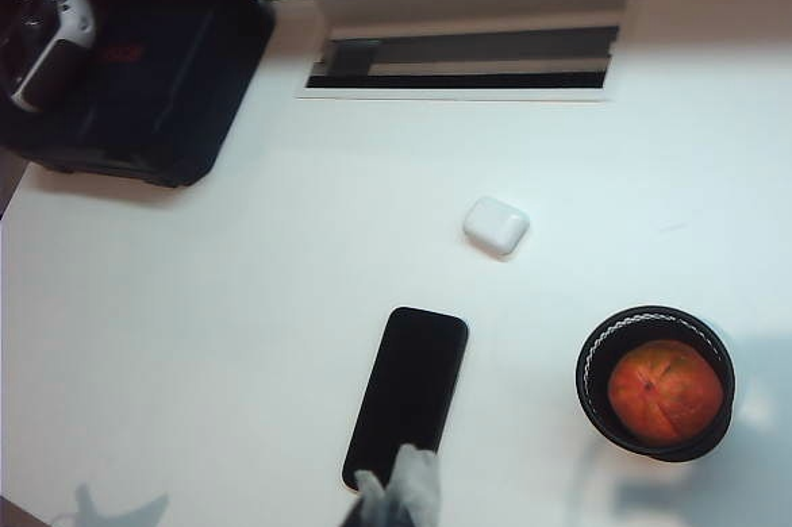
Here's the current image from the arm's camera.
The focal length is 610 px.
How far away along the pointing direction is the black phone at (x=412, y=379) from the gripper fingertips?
344 millimetres along the approach axis.
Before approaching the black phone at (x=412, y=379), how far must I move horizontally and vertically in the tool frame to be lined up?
Shift 22 millimetres left and 289 millimetres down.
